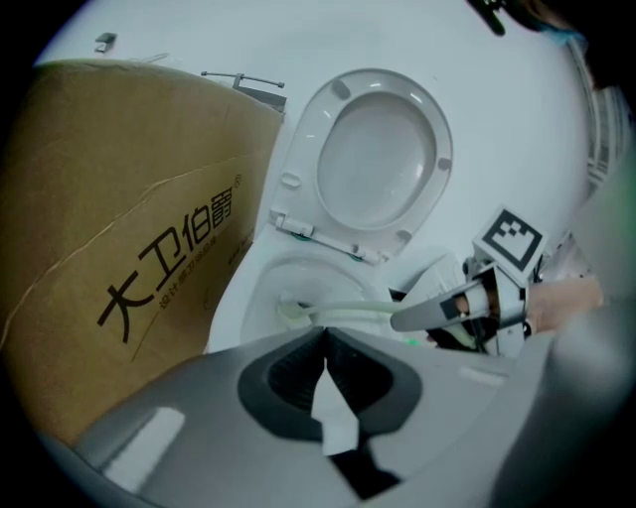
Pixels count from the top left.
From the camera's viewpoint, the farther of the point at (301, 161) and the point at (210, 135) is the point at (301, 161).
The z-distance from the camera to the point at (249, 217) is 19.9 inches.
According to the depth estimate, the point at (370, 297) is 14.5 inches from the camera.
